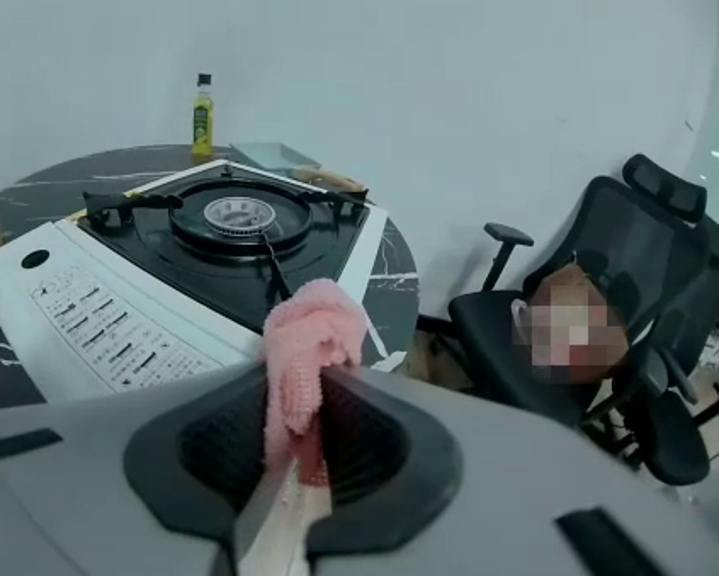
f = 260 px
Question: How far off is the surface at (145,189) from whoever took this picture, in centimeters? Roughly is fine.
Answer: 19 cm

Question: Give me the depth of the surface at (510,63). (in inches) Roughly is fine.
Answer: 23 in

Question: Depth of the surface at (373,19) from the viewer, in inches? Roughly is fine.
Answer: 21 in

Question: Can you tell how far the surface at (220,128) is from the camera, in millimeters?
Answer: 743 mm

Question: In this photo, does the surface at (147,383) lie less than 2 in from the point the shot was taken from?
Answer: No

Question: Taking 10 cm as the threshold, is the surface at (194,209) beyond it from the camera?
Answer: Yes

